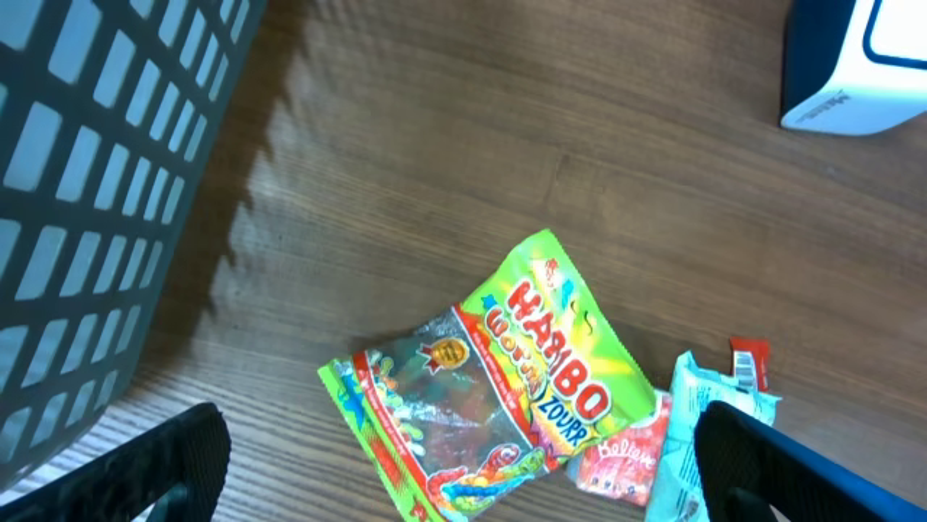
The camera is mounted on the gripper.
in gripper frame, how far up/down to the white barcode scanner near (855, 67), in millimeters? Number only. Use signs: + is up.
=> 53
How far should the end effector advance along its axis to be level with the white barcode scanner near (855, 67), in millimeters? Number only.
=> 256
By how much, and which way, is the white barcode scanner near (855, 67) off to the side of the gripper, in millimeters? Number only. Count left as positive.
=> -253
